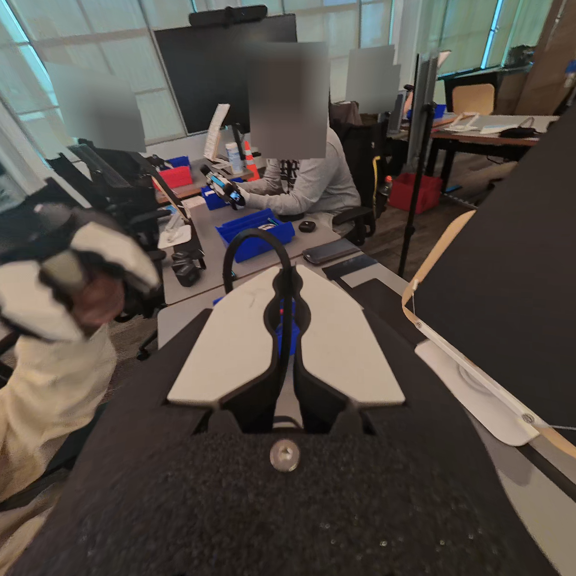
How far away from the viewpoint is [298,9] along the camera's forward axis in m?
4.066

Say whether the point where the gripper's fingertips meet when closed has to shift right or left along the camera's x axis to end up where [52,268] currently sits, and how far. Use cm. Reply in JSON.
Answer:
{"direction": "left", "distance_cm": 20.2}

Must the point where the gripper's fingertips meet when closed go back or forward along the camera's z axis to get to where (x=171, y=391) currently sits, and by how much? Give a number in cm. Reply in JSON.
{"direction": "back", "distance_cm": 7.8}

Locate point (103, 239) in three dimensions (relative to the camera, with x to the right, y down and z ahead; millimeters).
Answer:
(-154, -40, 202)

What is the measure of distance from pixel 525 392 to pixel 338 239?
2.613ft

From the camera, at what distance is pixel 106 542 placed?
0.127 ft

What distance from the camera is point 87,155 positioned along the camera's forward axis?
56.91 inches

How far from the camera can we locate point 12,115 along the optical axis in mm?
3465

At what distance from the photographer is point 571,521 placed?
1.107ft

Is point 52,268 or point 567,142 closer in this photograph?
point 52,268

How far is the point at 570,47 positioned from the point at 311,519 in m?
6.215

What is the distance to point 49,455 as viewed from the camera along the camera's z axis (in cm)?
42.1

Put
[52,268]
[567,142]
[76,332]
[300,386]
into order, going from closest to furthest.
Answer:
[300,386] → [76,332] → [52,268] → [567,142]

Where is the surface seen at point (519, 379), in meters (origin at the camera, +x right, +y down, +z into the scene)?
(0.327, 0.130, 0.342)

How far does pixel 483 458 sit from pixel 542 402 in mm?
416

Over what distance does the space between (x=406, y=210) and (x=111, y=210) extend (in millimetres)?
2729

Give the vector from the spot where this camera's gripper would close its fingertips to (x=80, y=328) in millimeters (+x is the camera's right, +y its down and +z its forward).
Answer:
(-144, 38, 25)

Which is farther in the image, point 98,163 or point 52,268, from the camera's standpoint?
point 98,163

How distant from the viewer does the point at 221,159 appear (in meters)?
2.352

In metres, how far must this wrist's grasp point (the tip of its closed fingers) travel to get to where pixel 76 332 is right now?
0.144

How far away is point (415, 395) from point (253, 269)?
0.910 meters

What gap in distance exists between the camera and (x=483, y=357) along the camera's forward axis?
1.244 ft

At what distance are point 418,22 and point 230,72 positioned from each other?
13.366 feet

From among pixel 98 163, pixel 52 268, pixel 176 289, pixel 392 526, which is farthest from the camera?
pixel 98 163

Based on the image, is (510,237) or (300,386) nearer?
(300,386)

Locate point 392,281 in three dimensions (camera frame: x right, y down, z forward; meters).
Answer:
(0.332, -0.021, 0.769)

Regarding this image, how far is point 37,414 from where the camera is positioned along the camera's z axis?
14.07 inches
